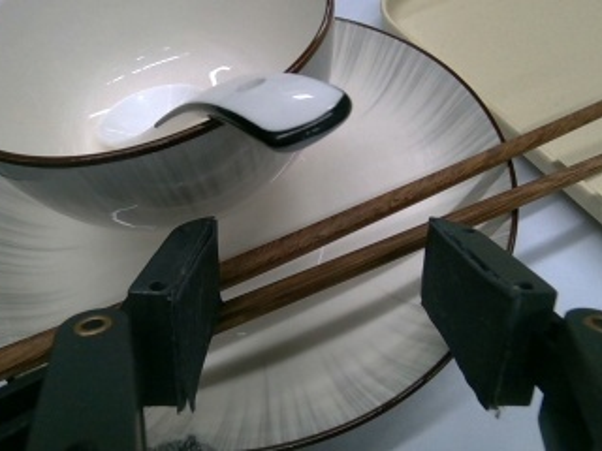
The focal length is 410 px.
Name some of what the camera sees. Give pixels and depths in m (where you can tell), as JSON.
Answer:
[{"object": "chopsticks", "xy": [446, 185]}, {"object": "white spoon", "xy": [277, 104], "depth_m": 0.070}]

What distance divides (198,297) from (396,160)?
113mm

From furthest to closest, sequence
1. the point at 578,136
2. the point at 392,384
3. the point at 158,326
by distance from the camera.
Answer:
the point at 578,136, the point at 392,384, the point at 158,326

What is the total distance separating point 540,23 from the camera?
0.215 meters

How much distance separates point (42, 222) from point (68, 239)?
12mm

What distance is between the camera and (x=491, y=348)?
2.83 inches

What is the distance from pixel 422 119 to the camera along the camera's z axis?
166mm

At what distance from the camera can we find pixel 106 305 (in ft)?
0.456

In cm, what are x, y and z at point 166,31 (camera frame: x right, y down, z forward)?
(-5.4, -7.7, 15.9)

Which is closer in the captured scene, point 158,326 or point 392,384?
point 158,326

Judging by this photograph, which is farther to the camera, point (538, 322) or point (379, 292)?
point (379, 292)

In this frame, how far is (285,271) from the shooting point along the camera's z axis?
0.136 meters

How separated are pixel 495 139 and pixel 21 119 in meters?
0.154

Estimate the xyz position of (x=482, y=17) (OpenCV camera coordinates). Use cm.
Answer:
(9.6, -11.1, 22.1)

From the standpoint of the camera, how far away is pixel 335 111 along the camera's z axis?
0.067 metres

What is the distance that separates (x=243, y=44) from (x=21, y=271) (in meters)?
0.116

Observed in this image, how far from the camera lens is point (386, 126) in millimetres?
174

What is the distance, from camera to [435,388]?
4.95 inches
